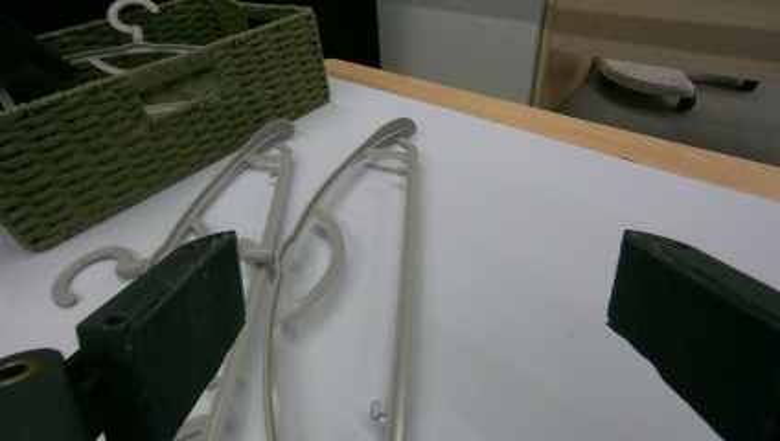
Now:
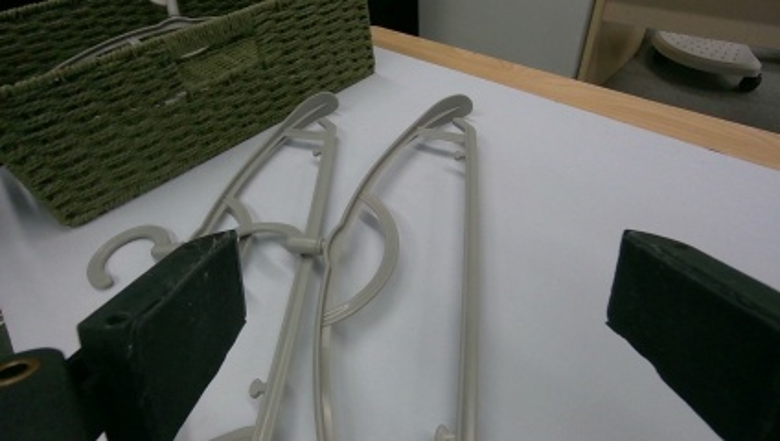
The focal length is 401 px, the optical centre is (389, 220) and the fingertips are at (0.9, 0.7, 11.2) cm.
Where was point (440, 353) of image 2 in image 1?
[379, 342]
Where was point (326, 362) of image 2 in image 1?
[275, 355]
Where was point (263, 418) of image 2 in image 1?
[217, 407]
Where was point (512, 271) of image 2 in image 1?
[446, 269]
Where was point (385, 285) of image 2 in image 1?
[330, 287]
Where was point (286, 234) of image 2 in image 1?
[243, 247]
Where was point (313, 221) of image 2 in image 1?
[268, 234]
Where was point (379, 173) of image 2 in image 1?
[329, 190]
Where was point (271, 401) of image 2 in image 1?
[224, 392]
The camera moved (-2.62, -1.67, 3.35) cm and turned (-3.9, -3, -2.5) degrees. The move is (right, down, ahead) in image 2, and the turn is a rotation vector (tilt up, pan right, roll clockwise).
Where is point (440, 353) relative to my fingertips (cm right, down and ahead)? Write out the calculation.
Same point in image 1: (379, 342)
Lens distortion: small
With the camera's turn undone = (379, 342) rotated by (3.9, 3, 2.5) degrees = (395, 313)
Parallax in x = 395 - 440 = -45 px
Pixels from centre = 395 - 389 = 6 px
Depth = (focal length * move right - pixels from centre * move ahead) / parallax = (401 * (-2.62) - 6 * 3.35) / (-45) = (-1050.62 - 20.1) / (-45) = -1070.72 / (-45) = 23.8 cm
Right of the camera = (x - centre x) * depth / focal length = (440 - 389) * 23.8 / 401 = 3.0 cm
Down from the camera = (y - centre y) * depth / focal length = (353 - 220) * 23.8 / 401 = 7.9 cm
Offset = (right, down, depth) - fingertips = (3.0, 7.9, 23.8) - (0.9, 0.7, 11.2) = (2.1, 7.2, 12.6) cm
Would the fingertips close on that exact spot? no
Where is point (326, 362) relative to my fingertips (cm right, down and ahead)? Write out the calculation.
Same point in image 1: (275, 355)
Lens distortion: small
With the camera's turn undone = (275, 355) rotated by (3.9, 3, 2.5) degrees = (294, 319)
Parallax in y = 319 - 362 = -43 px
Pixels from centre = 319 - 220 = 99 px
Depth = (focal length * move down - pixels from centre * move ahead) / parallax = (401 * (-1.67) - 99 * 3.35) / (-43) = (-669.67 - 331.65) / (-43) = -1001.32 / (-43) = 23.3 cm
Right of the camera = (x - centre x) * depth / focal length = (326 - 389) * 23.3 / 401 = -3.7 cm
Down from the camera = (y - centre y) * depth / focal length = (362 - 220) * 23.3 / 401 = 8.3 cm
Offset = (right, down, depth) - fingertips = (-3.7, 8.3, 23.3) - (0.9, 0.7, 11.2) = (-4.6, 7.6, 12.1) cm
Would the fingertips close on that exact spot? no
